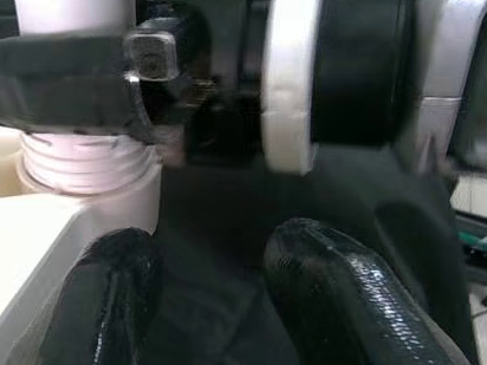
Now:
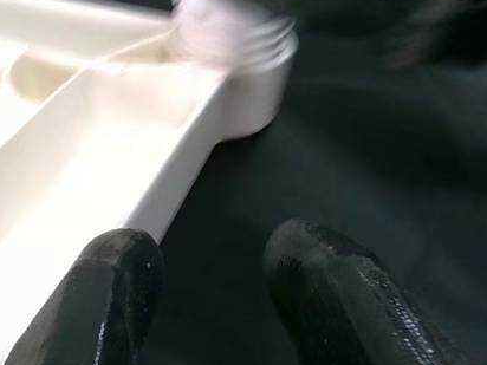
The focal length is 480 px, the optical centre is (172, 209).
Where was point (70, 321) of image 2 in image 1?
on the gripper
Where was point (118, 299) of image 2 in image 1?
on the gripper
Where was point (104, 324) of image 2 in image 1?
on the gripper
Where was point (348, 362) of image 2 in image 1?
on the gripper
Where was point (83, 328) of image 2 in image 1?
on the gripper
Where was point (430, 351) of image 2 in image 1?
on the gripper
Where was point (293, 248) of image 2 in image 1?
on the gripper
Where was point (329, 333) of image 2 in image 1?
on the gripper
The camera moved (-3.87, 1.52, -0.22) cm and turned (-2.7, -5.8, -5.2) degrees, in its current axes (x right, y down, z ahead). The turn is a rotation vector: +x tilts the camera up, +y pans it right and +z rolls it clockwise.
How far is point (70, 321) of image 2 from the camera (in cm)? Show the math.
Same point in image 1: it moves with the camera, so can't triangulate
Estimated depth ≈ 6.4 cm
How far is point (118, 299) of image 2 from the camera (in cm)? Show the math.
Same point in image 1: it moves with the camera, so can't triangulate
Estimated depth ≈ 6.8 cm
